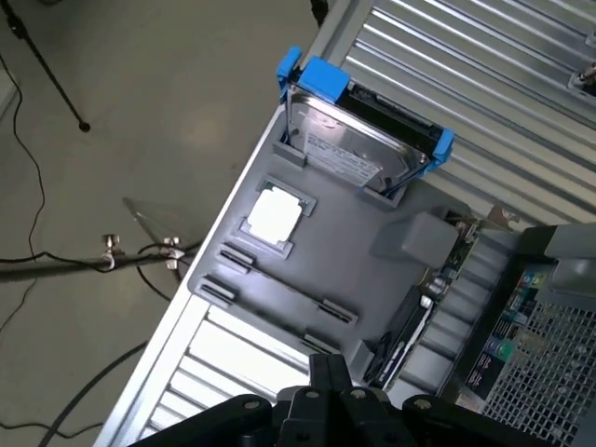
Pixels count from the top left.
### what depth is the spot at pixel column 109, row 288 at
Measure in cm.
122.1 cm

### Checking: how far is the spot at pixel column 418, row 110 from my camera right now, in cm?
38.0 cm

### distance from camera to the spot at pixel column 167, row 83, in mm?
1264 mm

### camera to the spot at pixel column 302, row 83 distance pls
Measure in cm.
21.5 cm

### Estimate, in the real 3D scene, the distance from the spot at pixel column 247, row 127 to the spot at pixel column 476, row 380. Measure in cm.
109.1 cm

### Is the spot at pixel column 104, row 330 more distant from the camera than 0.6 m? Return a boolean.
True

